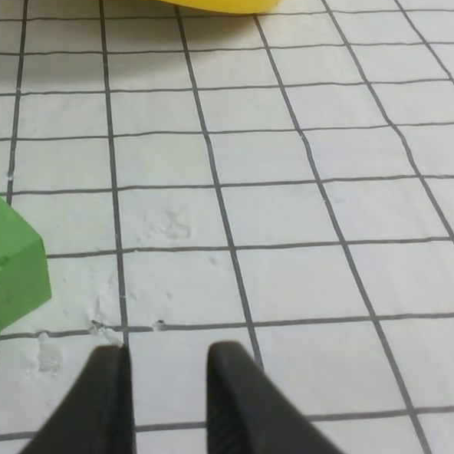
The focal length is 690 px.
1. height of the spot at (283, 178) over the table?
0 mm
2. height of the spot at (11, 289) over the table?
20 mm
